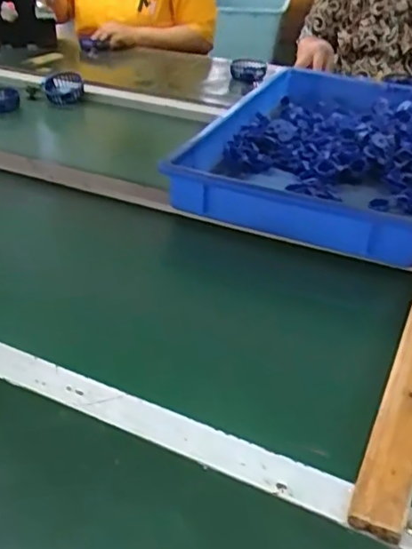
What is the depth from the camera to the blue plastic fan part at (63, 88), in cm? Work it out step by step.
Opposite edges: (42, 88), (84, 88)
True size parallel to the image plane ≈ 9.2 cm
Size in pixels = 84 - 42 = 42 px
Focal length ≈ 580 px
Depth = focal length · true size / size in pixels = 580 · 9.2 / 42 = 127.0 cm
